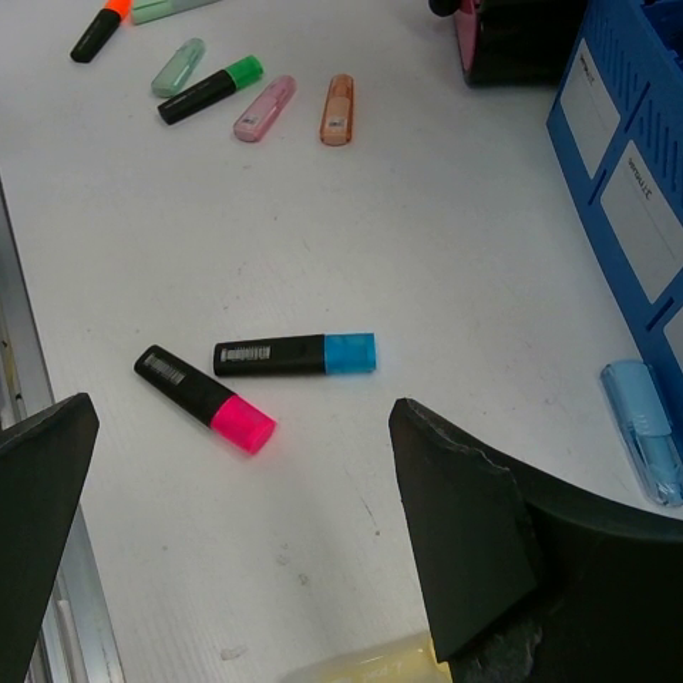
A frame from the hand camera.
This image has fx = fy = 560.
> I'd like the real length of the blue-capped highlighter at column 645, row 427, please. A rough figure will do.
Roughly 8 centimeters.
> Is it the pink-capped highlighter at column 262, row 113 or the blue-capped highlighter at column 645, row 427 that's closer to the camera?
The blue-capped highlighter, it seems.
